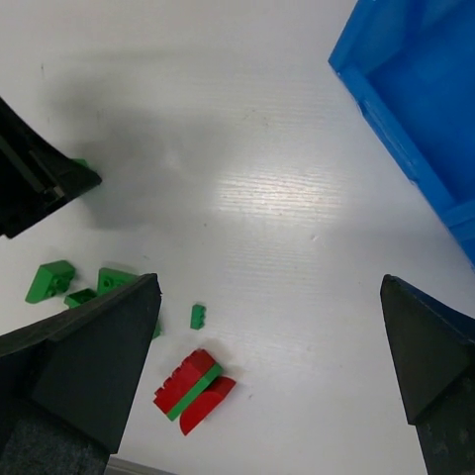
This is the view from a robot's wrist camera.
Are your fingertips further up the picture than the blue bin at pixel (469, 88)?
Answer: no
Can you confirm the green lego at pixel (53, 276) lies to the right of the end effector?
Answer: no
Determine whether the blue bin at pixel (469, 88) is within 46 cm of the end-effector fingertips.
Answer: yes
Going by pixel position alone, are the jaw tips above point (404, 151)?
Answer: no
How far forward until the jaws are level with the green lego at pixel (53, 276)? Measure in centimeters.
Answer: 14.2
